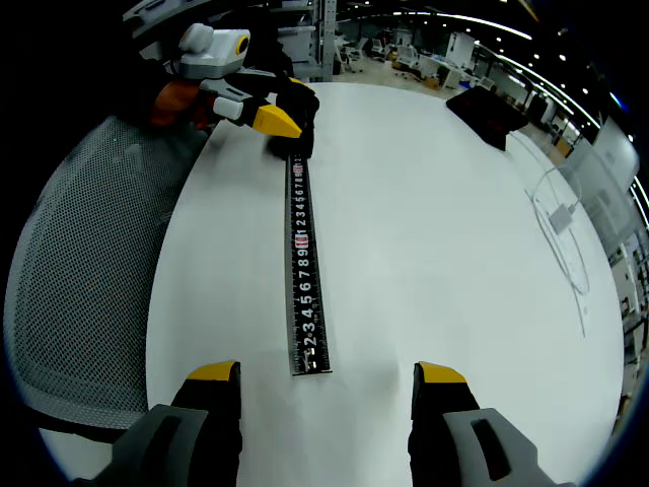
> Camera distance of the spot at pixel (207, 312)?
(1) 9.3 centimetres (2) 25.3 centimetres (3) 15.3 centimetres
3
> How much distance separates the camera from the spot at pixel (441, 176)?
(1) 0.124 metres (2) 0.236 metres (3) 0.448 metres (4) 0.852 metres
2
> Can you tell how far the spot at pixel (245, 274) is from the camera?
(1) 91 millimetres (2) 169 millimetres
2
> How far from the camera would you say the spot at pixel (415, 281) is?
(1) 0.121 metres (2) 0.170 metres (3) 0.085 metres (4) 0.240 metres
2
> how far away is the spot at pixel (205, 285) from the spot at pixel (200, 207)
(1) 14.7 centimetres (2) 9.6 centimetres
2
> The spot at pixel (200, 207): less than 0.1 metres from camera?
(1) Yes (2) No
2
